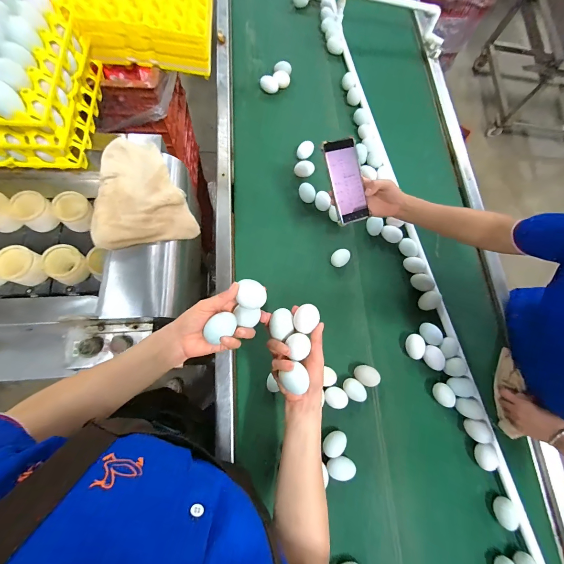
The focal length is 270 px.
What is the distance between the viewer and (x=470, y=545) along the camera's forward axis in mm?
592

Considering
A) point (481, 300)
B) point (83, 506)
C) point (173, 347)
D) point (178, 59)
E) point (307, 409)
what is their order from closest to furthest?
point (83, 506) → point (173, 347) → point (307, 409) → point (178, 59) → point (481, 300)

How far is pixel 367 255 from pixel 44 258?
69.3 centimetres

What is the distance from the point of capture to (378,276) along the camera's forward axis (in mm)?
715

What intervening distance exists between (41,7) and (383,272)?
0.88m

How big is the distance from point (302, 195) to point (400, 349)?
0.47m

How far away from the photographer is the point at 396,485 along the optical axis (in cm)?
58.7

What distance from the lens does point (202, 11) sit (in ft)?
2.03

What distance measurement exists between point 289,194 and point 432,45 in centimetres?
93.3

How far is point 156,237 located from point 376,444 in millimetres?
621

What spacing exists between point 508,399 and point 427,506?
30.5 cm

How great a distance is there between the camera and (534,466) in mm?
661

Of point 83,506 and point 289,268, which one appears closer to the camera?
point 83,506

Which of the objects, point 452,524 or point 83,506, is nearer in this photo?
point 83,506

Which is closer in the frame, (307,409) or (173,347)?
(173,347)

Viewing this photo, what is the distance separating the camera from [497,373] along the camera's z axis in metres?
0.71

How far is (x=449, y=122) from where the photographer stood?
0.96 meters

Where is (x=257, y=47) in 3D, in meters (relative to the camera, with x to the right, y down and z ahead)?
(-0.085, -0.812, 0.942)

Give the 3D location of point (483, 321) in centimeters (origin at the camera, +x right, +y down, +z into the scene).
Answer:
(57.4, 11.2, 77.4)

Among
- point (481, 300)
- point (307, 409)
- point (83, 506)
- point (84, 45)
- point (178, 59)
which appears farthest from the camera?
point (481, 300)

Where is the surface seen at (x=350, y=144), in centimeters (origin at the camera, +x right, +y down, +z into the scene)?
(14.1, -28.5, 56.3)

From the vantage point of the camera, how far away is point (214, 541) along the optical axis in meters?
0.20

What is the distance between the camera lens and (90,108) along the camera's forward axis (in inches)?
23.12
